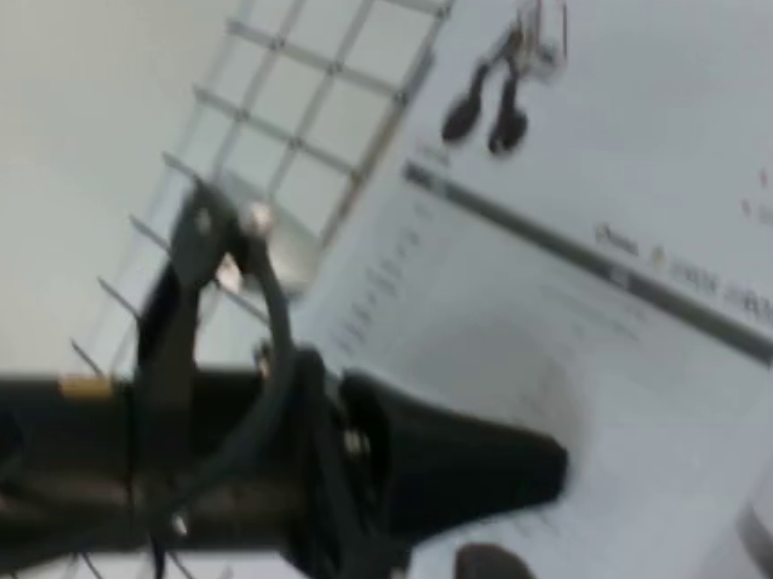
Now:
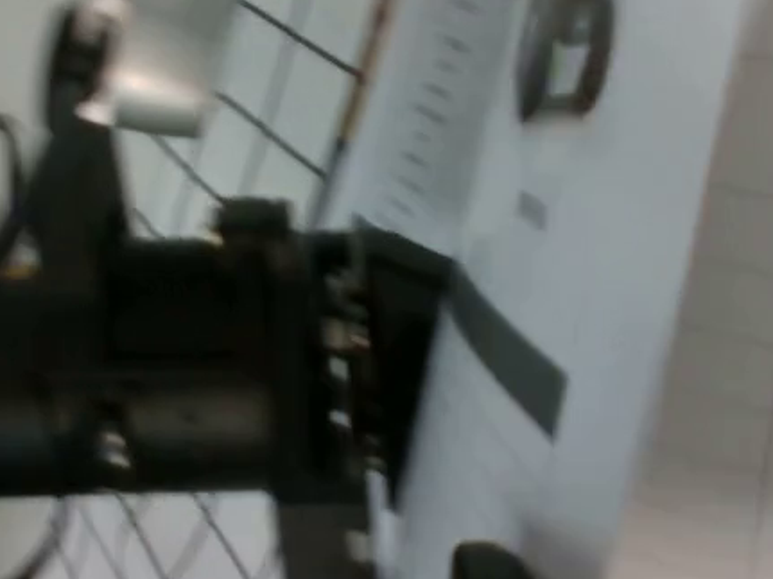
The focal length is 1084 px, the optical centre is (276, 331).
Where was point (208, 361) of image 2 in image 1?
[264, 451]
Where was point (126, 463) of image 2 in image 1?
[184, 529]
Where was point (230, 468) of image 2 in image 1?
[268, 537]
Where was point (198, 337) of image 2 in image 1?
[257, 433]
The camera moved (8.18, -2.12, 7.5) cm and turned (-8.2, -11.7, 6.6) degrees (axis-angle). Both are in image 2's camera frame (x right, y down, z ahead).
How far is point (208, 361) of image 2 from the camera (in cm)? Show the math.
In image 1: (264, 451)
Lens distortion: small
Without the rotation = (264, 451) rotated by (8.2, 11.7, -6.6) degrees = (493, 284)
Parallax in x = 493 - 208 = 285 px
Pixels from centre = 493 - 276 = 217 px
Depth = (focal length × move right - pixels from centre × move ahead) / parallax = (1084 × 8.18 - 217 × 7.5) / 285 = (8867.12 - 1627.5) / 285 = 7239.62 / 285 = 25.4 cm
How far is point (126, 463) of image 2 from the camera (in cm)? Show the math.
In image 1: (184, 529)
Lens distortion: small
Without the rotation = (184, 529) rotated by (8.2, 11.7, -6.6) degrees = (420, 369)
Parallax in x = 420 - 126 = 294 px
Pixels from centre = 420 - 276 = 144 px
Depth = (focal length × move right - pixels from centre × move ahead) / parallax = (1084 × 8.18 - 144 × 7.5) / 294 = (8867.12 - 1080) / 294 = 7787.12 / 294 = 26.5 cm
